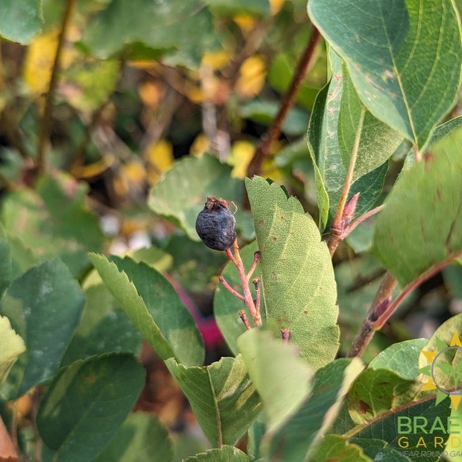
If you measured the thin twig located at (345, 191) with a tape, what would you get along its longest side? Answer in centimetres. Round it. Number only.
3
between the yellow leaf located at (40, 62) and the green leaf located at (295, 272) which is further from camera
yellow leaf
